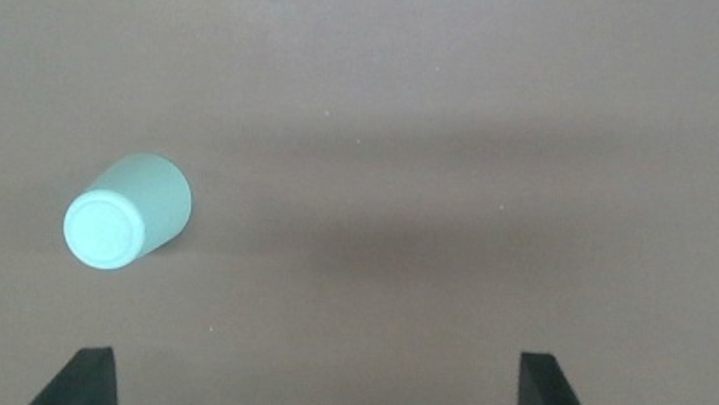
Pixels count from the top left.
1. What's your best estimate of how long the light blue cup at pixel (136, 206) is? Use centimetres.
9.8 centimetres, roughly.
